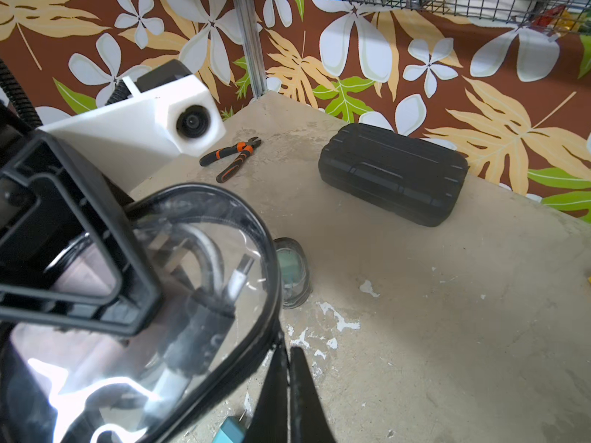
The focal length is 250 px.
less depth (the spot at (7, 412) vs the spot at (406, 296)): spot at (7, 412)
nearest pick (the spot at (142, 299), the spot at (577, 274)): spot at (142, 299)
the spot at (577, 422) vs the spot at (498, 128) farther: spot at (498, 128)
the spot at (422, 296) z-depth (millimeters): 388
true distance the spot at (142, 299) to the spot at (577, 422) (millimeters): 470
